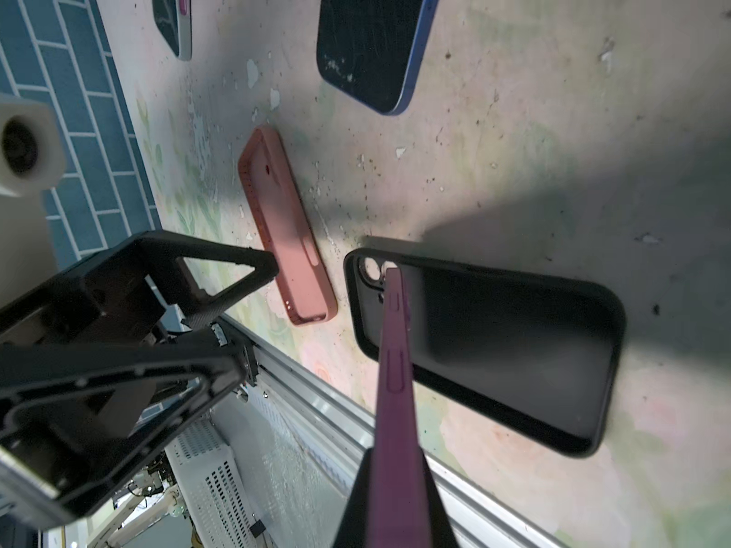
measured depth of the spot at pixel [154, 308]: 19 cm
camera depth of the spot at pixel [678, 101]: 9 cm
measured distance the spot at pixel [616, 55] to the spot at pixel [695, 250]: 6 cm
distance camera to the spot at pixel [616, 55]: 9 cm
nearest to cam (the spot at pixel [128, 278]|the spot at pixel [695, 250]): the spot at pixel [695, 250]
straight-line distance the spot at pixel [385, 221] to the spot at pixel [728, 207]: 14 cm
the spot at pixel [385, 221] distance to camera: 19 cm
